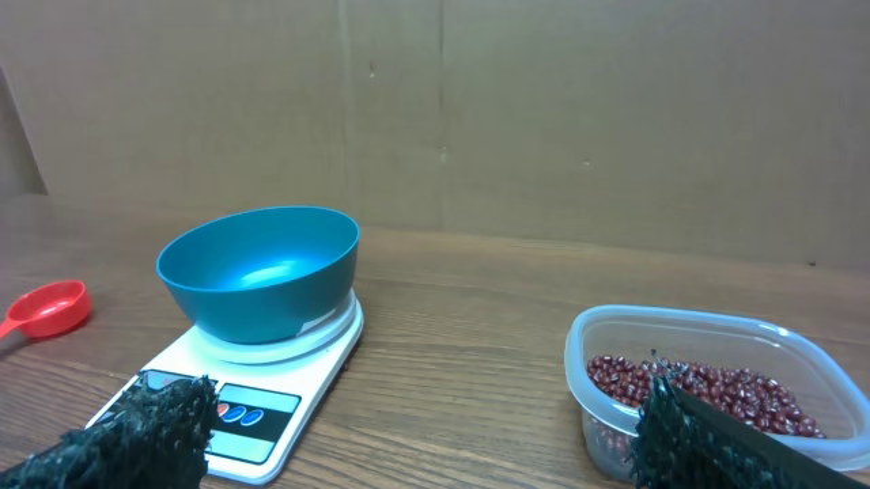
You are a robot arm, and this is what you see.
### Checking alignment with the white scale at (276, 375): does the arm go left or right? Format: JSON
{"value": "left"}

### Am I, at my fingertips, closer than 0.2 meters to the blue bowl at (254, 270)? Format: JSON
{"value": false}

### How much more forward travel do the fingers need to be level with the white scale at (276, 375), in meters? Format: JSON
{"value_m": 0.197}

